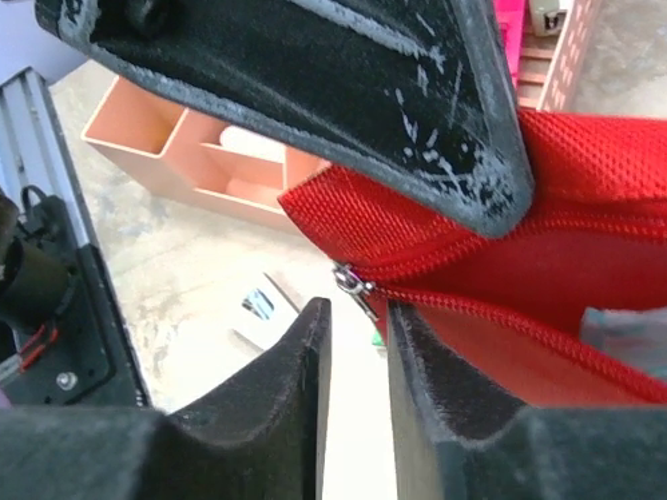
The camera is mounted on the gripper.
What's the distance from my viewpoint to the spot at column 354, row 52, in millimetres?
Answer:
95
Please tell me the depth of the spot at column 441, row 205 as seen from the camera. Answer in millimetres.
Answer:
105
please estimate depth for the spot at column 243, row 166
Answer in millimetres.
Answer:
454
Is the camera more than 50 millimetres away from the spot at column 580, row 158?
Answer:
yep
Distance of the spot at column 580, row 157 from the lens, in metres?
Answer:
0.098
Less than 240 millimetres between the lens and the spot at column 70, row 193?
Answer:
nope
